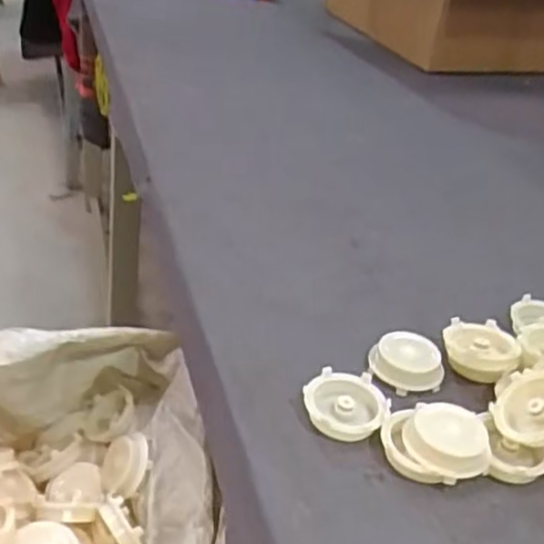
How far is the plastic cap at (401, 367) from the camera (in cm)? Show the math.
Edges: (368, 363), (442, 363)
Actual size ≈ 5.7 cm
Size in pixels = 442 − 368 = 74 px
Focal length ≈ 710 px
Distance = focal length × actual size / size in pixels = 710 × 5.7 / 74 = 54.7 cm
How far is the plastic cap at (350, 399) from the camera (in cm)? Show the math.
Edges: (304, 404), (388, 404)
Actual size ≈ 6.0 cm
Size in pixels = 388 − 304 = 84 px
Distance = focal length × actual size / size in pixels = 710 × 6.0 / 84 = 50.7 cm
